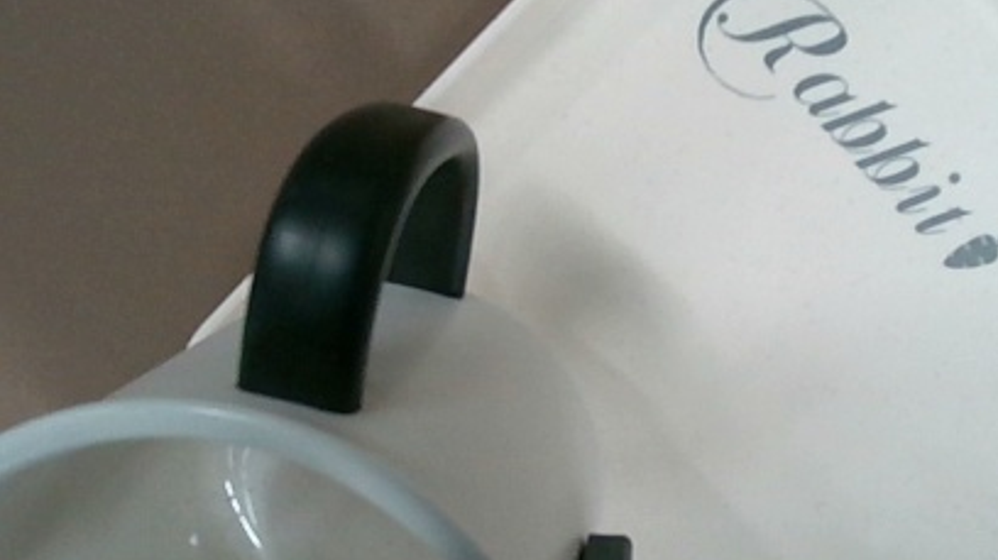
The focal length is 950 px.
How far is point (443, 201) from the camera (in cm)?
16.2
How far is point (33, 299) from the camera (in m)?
0.233
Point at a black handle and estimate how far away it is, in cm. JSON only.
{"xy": [375, 204], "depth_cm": 11.9}
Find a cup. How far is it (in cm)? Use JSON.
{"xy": [160, 536], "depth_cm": 17.3}
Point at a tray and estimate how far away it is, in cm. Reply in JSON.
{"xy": [984, 426], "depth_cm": 22.4}
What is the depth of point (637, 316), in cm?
22.1
